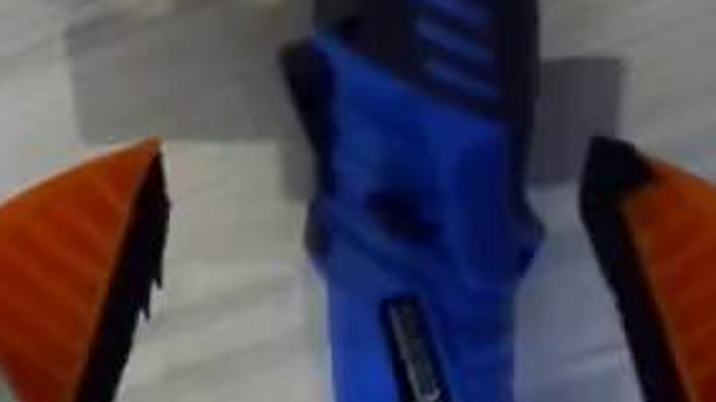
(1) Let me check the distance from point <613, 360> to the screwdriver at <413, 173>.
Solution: 11.6 cm
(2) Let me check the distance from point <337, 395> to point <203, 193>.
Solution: 6.3 cm
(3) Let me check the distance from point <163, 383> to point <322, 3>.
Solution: 14.0 cm
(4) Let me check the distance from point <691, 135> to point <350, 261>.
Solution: 9.6 cm
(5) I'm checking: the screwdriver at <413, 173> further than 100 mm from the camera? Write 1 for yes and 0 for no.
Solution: 1
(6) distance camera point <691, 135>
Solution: 23.6 cm
